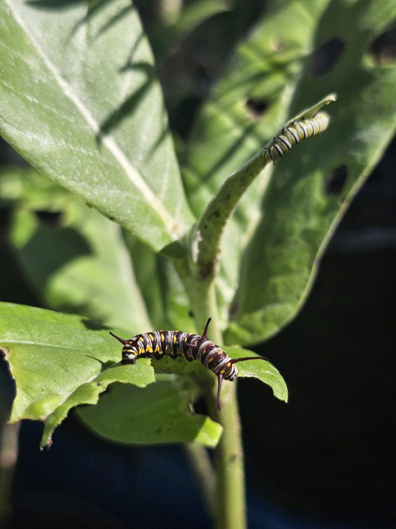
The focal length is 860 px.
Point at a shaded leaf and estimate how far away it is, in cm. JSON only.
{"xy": [260, 372], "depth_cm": 17.6}
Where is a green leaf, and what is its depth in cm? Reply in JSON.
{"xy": [150, 415], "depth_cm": 20.9}
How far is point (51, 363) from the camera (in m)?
0.17
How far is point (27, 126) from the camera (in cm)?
18.8
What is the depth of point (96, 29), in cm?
20.7
